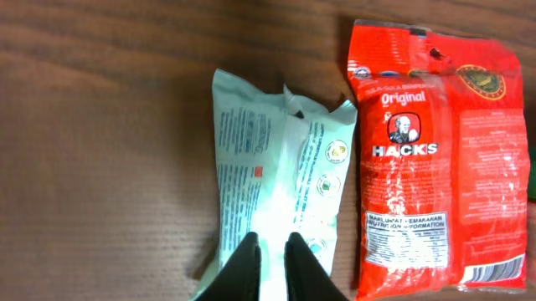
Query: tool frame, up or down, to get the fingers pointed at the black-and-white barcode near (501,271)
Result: down
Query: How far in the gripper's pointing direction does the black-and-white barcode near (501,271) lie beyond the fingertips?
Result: 1.6 in
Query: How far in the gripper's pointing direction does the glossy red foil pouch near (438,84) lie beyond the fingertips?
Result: 3.1 in
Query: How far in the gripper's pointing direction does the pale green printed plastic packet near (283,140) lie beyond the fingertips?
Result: 2.1 in
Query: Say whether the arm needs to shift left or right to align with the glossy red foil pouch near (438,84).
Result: right
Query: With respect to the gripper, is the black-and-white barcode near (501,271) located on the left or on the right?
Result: right
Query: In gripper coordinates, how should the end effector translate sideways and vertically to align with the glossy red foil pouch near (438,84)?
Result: right 3.6 in, then up 1.6 in
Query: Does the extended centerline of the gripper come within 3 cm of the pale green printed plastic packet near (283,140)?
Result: yes
